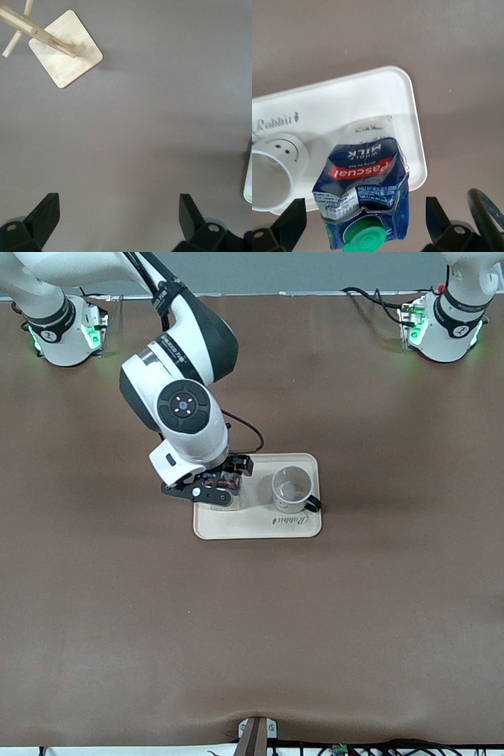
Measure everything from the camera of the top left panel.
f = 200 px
[request] In the wrist cam view, is the rack near (65, 50) up or down from where the gripper points, and by how much? Roughly is fine.
[reply] up by 9 in
[request] Do we move right or left to line up with the rack near (65, 50)?
[reply] left
[request] Distance the end effector must still advance to draw level with the rack near (65, 50)? Roughly is fine.
[reply] 14 in
